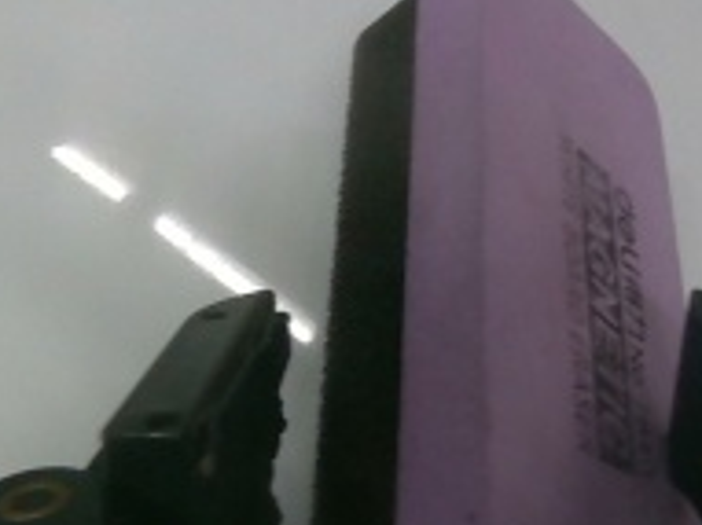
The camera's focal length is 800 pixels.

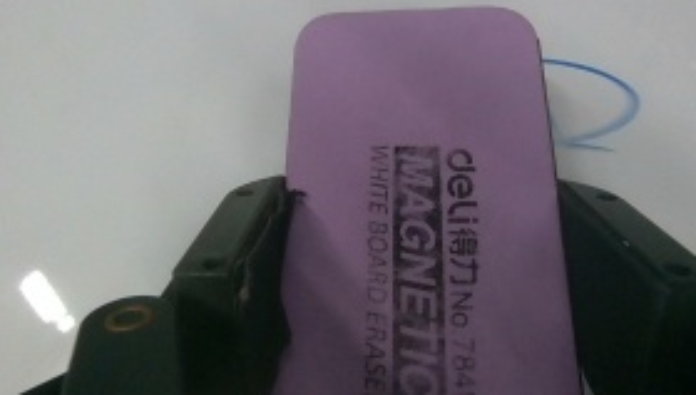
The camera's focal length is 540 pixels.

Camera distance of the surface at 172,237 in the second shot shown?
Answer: ~13.1 centimetres
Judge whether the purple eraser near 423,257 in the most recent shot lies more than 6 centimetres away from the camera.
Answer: yes
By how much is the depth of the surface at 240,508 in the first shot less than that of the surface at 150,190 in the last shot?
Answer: 6.2 centimetres
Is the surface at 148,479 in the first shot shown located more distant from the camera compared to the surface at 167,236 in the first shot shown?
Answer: no
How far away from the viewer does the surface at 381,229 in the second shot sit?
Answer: ~8.5 centimetres
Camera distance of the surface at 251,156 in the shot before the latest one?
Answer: ~15.6 centimetres
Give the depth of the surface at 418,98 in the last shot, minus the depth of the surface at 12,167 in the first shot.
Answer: -5.7 centimetres
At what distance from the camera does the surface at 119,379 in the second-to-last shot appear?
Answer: ~13.1 centimetres
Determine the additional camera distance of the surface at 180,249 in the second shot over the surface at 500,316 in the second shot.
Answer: ~5.1 centimetres
